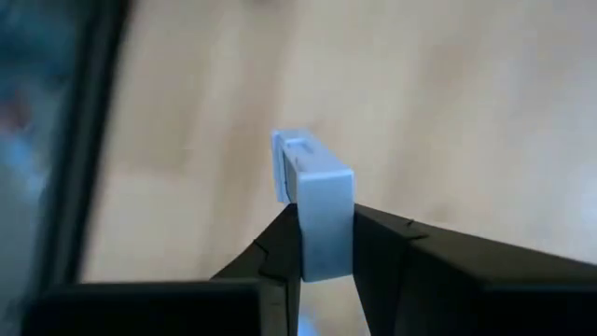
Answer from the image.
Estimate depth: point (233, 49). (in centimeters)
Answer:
Around 20 centimeters.
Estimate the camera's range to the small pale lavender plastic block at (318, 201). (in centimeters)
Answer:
Around 8 centimeters.
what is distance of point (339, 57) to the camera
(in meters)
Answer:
Around 0.21 meters.
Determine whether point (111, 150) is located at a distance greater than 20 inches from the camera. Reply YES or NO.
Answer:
NO.
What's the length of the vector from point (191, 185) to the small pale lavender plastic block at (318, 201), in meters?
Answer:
Around 0.14 meters.
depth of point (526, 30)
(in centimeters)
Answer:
Around 23 centimeters.
